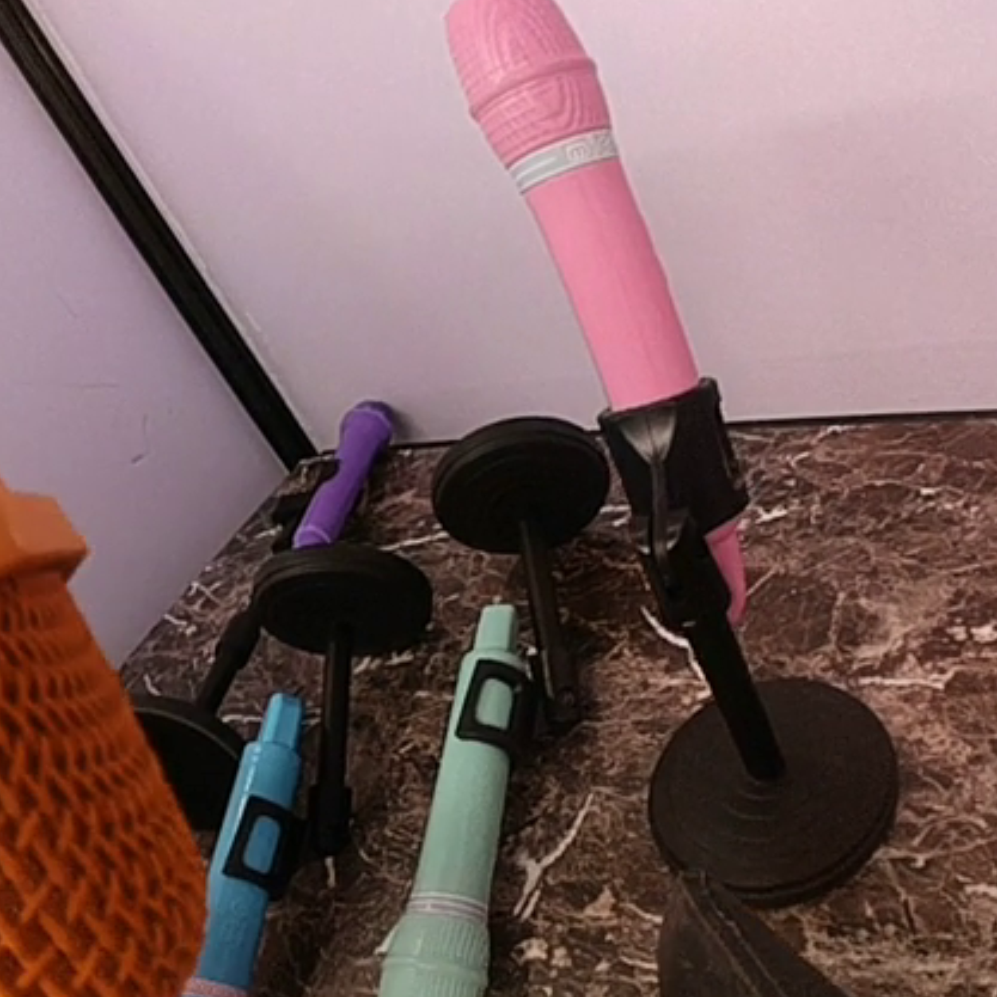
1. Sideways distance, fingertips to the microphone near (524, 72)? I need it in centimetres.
Laterally, the microphone near (524, 72) lies away from the gripper tips by 4.1 centimetres to the right.
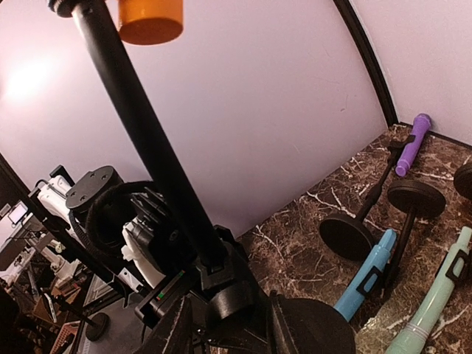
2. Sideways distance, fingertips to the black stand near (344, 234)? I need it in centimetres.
Laterally, the black stand near (344, 234) lies away from the gripper tips by 18.8 centimetres to the right.
